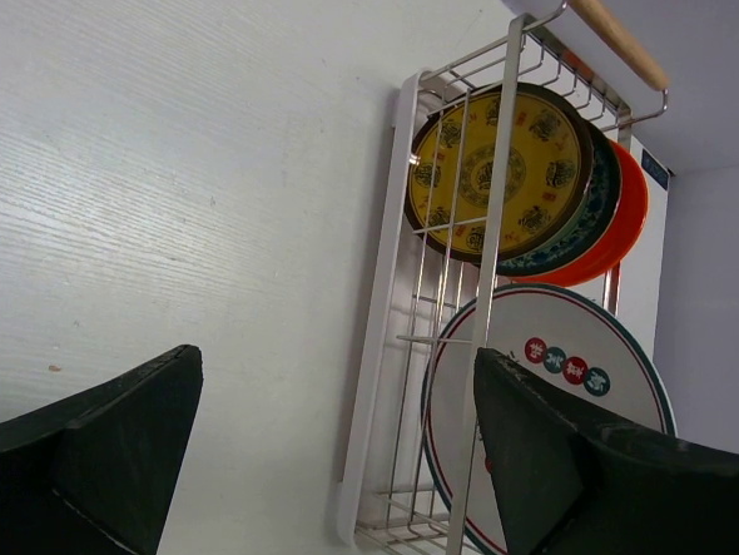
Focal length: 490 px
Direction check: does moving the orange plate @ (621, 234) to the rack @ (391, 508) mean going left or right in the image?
left
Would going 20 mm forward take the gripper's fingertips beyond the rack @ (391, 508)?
no
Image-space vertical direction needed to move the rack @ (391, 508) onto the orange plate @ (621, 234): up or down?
up
